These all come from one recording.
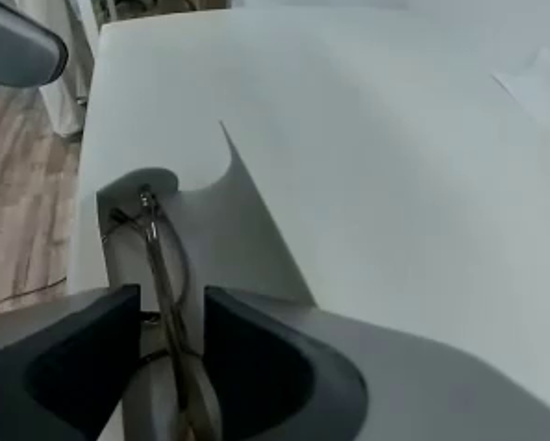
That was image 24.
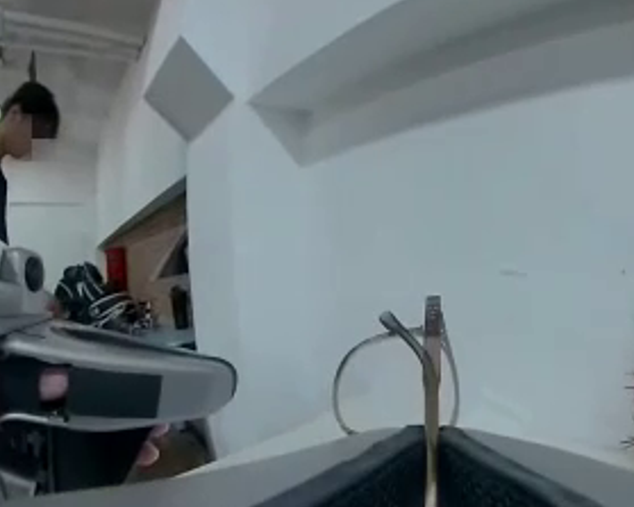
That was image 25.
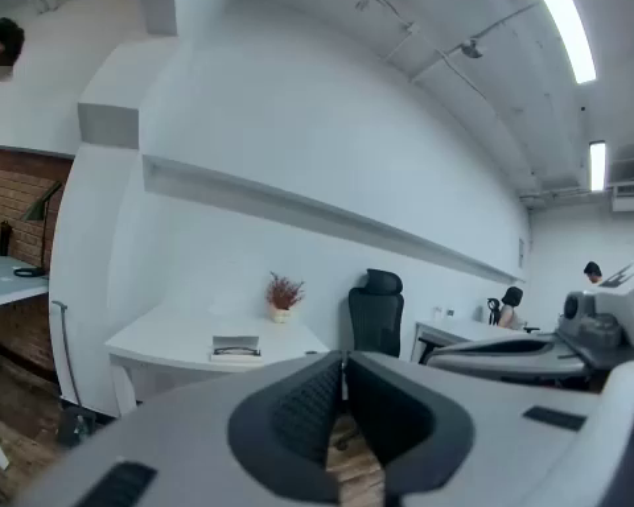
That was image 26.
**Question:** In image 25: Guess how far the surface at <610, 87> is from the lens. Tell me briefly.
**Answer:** 32.9 cm from the camera.

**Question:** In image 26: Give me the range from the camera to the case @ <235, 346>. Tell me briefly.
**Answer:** Estimated at 63.2 cm.

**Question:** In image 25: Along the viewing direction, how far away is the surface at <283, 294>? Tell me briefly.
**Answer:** Depth: 89.8 cm.

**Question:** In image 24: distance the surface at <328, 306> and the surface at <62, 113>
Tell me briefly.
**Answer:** My estimate is 136.6 cm.

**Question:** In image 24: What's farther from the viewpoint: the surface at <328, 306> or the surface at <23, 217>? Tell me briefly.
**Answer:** The surface at <23, 217> is more distant.

